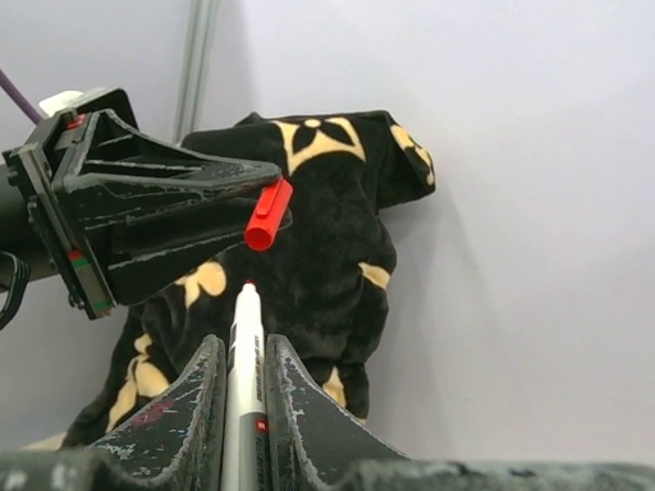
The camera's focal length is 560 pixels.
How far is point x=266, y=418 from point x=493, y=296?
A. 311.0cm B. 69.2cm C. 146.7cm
B
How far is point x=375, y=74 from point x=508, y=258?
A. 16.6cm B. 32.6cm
B
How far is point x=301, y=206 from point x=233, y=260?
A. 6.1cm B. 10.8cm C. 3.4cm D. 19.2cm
B
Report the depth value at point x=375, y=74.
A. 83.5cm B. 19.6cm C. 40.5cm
A
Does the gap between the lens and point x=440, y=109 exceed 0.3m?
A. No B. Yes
B
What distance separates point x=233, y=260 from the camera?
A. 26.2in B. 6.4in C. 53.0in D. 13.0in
A
